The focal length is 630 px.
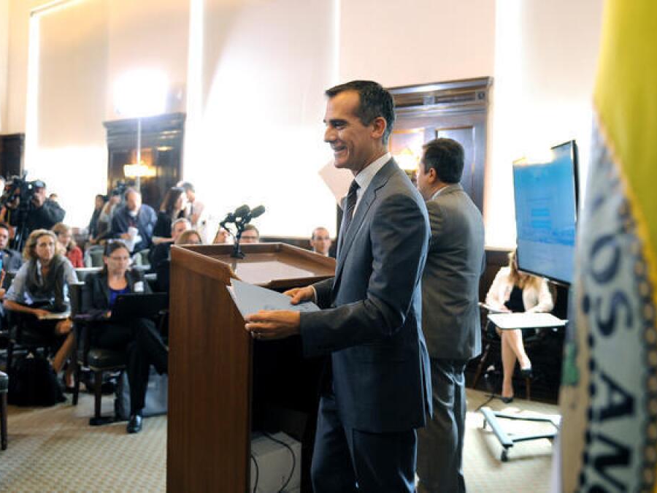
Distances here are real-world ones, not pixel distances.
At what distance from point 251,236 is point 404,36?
9.89 feet

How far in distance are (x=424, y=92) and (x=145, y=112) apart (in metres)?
5.17

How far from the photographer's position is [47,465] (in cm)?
342

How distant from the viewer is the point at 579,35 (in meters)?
5.83

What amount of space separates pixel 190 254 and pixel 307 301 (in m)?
0.66

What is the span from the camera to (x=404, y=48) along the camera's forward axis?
685 centimetres

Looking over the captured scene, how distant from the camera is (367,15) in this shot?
283 inches

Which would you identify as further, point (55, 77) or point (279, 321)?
point (55, 77)

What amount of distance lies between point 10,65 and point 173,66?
215 inches

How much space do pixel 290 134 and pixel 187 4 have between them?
2993 mm

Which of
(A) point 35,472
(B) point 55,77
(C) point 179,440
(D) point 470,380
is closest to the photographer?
(C) point 179,440

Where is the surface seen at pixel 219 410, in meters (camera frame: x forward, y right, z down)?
(2.17, -0.38, 0.57)

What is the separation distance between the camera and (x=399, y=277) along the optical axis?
157 centimetres

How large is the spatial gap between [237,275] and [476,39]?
522 cm

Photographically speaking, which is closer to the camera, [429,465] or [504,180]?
[429,465]

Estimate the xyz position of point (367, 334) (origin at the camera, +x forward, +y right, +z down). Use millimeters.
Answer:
(1575, 98, 220)

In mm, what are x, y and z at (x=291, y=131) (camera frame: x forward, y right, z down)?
(8292, -491, -1522)

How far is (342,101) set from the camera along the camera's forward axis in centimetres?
175

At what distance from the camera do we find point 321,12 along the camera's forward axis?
7904mm

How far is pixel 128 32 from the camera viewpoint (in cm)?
1029

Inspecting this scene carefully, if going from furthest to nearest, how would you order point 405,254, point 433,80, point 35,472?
point 433,80, point 35,472, point 405,254

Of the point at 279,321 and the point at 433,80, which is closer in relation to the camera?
the point at 279,321

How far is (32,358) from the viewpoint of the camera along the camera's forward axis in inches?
183
